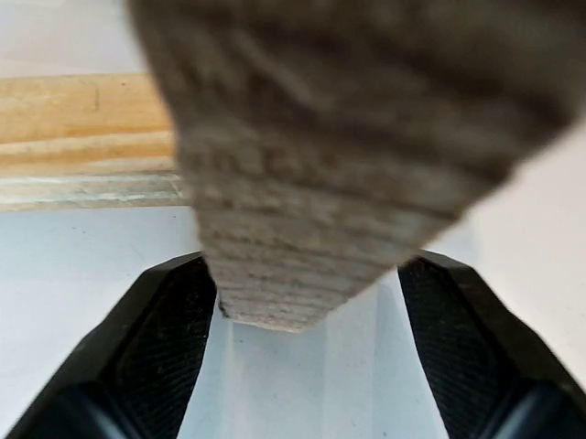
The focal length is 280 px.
Measure how far point <476, 301> and point <326, 326> are from each other. (Unit: meters) A rough figure will do. 0.05 metres.
Along the viewing direction, how far away is point <326, 326>, in meters? A rough figure will do. 0.10 metres.
Which of point <476, 301> and point <108, 267> is at the greater distance from the camera? Point <108, 267>.
Where along the depth axis is point <421, 46>, counting from the camera, in meters? A rough figure will do. 0.04 metres.
